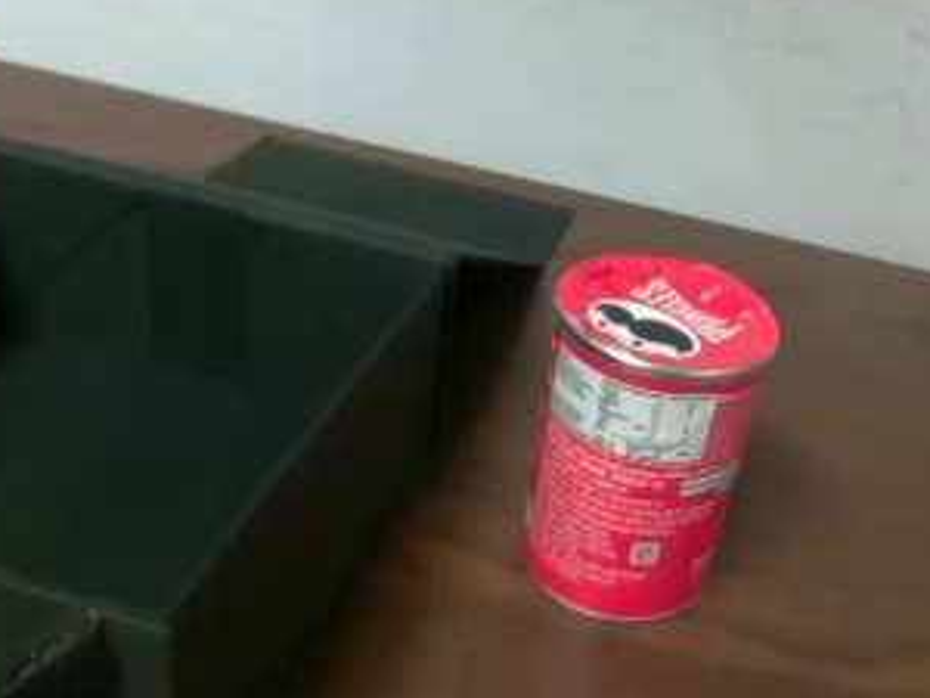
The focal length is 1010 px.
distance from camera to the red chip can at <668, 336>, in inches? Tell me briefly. The camera sees the red chip can at <668, 336> at a depth of 11.9 in.
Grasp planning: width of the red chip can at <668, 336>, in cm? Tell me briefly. Measured across, the red chip can at <668, 336> comes to 6.1 cm.
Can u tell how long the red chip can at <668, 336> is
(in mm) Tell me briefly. The object referred to as the red chip can at <668, 336> is roughly 118 mm long.
